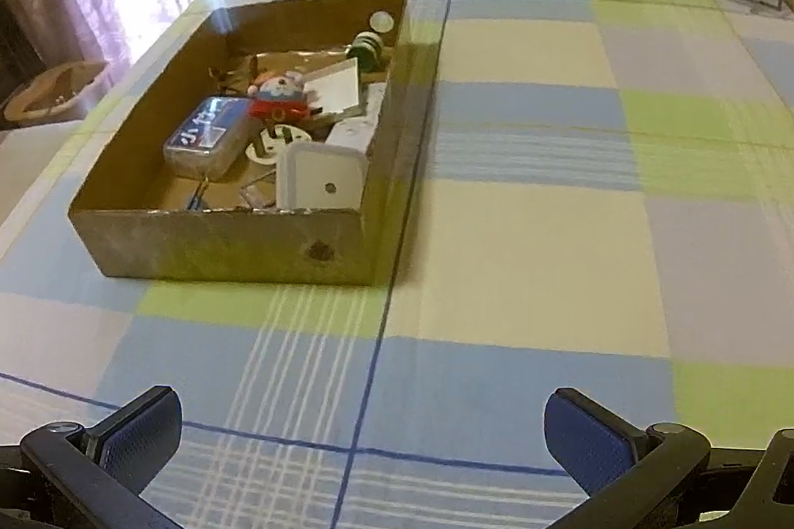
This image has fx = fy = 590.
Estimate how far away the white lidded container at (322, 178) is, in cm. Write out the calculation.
Actual size ≈ 6.1 cm
Edge pixels: (276, 176), (365, 176)
Size in the image = 365 − 276 = 89 px
Distance = focal length × actual size / size in the image = 590 × 6.1 / 89 = 40.4 cm
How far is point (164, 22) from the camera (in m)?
1.829
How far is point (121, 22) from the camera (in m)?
1.868
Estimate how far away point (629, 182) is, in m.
0.405
